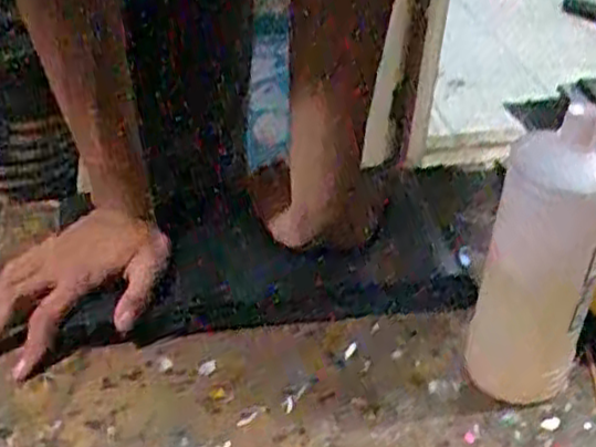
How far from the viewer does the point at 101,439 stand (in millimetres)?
577

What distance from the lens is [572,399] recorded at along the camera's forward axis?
614 millimetres

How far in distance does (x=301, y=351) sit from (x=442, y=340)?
0.398 ft

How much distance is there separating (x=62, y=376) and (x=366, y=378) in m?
0.235

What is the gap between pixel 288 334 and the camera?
66.2 centimetres

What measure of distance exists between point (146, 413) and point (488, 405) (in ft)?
0.856

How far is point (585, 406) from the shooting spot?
2.002ft

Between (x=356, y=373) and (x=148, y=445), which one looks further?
(x=356, y=373)

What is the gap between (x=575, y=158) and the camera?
20.35 inches

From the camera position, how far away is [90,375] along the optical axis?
624 millimetres

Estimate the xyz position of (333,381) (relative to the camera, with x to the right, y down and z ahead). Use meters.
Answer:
(0.028, 0.124, 0.632)

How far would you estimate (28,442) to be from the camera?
1.894 feet

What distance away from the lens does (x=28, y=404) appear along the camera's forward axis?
0.599 meters

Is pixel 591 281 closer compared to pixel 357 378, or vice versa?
pixel 591 281

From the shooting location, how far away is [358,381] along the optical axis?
634 millimetres

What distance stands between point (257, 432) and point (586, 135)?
31.4cm

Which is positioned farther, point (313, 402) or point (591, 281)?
point (313, 402)

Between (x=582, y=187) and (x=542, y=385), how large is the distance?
17.8 cm

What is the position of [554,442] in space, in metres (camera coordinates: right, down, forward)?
(0.192, 0.164, 0.593)

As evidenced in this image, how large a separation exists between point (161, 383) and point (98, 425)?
5.8cm

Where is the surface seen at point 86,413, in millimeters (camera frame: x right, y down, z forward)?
(-155, 140, 598)
